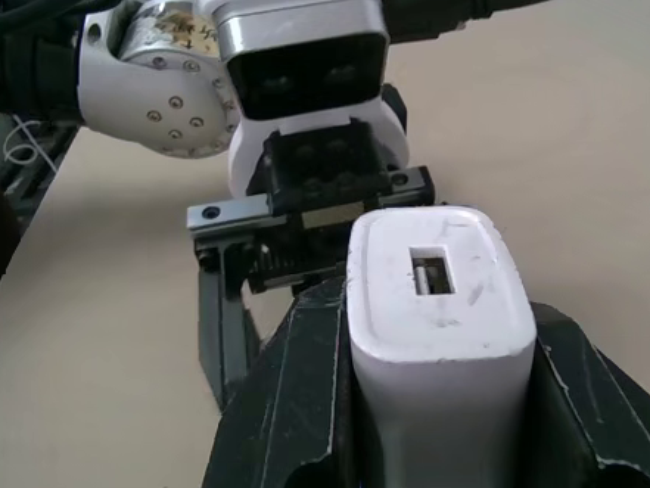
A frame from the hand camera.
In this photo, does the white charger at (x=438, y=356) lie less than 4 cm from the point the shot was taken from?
Nope.
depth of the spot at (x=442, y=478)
About 7.2 cm.
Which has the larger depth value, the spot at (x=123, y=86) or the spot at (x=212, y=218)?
The spot at (x=123, y=86).
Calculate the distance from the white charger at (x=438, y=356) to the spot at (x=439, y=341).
About 0.2 cm.
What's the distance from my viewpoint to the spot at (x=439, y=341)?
About 6.5 cm.
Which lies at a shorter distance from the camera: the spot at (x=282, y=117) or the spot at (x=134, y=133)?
The spot at (x=282, y=117).
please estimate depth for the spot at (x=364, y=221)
About 8.5 cm.
